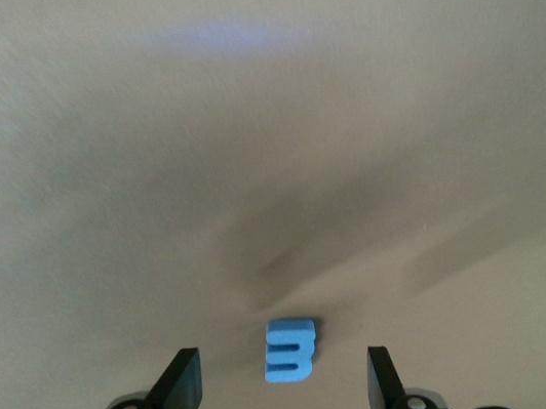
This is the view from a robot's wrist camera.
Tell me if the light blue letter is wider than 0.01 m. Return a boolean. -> True
